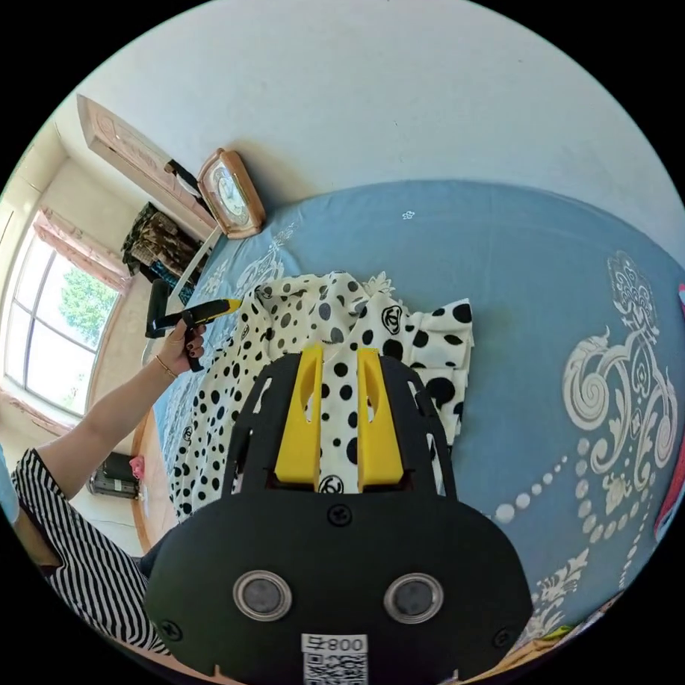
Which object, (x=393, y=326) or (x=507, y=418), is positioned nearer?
(x=507, y=418)

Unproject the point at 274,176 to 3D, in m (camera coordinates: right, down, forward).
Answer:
(-0.239, -0.592, 0.589)

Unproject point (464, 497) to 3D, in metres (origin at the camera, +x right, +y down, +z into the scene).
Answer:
(0.123, 0.154, 0.152)

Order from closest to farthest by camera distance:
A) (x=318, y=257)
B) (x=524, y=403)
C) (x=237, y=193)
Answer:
(x=524, y=403) → (x=318, y=257) → (x=237, y=193)

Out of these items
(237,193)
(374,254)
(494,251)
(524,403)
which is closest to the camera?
(524,403)

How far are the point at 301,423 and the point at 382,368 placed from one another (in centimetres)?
4.8

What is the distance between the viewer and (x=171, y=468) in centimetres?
42.0

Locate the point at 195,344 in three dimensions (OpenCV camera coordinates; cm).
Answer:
(-26.9, 0.1, 32.6)

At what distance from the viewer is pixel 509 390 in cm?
17.4

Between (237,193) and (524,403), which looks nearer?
(524,403)

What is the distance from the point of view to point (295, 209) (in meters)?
0.627

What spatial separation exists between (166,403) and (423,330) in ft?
2.893

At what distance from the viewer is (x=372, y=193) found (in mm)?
438

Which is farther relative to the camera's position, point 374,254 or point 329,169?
point 329,169

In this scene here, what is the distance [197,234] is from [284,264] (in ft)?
6.668

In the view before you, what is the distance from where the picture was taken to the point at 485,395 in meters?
0.186

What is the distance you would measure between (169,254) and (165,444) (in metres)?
2.009

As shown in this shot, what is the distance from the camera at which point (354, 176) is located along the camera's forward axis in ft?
1.553

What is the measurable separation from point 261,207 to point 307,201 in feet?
0.649

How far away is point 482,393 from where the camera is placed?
188mm

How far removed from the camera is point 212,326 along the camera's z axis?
0.591 meters

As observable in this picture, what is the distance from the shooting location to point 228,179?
595mm

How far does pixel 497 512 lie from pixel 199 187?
1.347m
